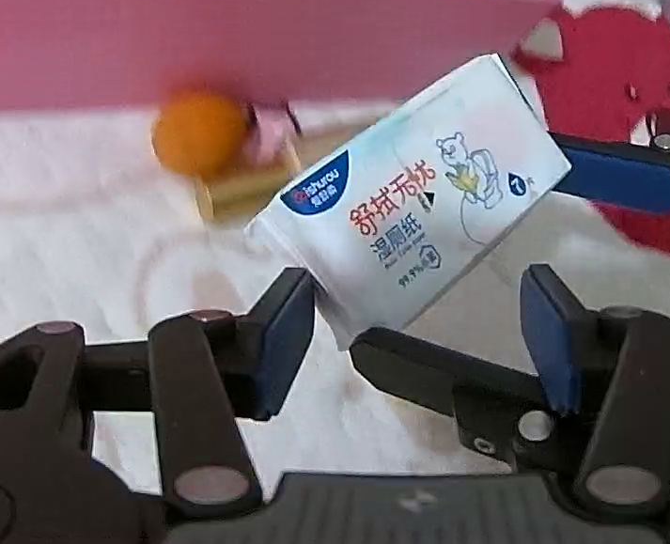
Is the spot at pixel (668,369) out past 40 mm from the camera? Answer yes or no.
Yes
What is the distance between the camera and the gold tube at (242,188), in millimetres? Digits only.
328
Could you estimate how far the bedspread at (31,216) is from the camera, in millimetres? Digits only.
306
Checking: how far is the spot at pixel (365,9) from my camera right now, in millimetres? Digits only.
287
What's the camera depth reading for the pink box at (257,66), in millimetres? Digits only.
319
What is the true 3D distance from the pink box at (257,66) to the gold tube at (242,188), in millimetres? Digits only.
58
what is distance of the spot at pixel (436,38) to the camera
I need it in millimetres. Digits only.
325
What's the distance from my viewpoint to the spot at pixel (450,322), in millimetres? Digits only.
354
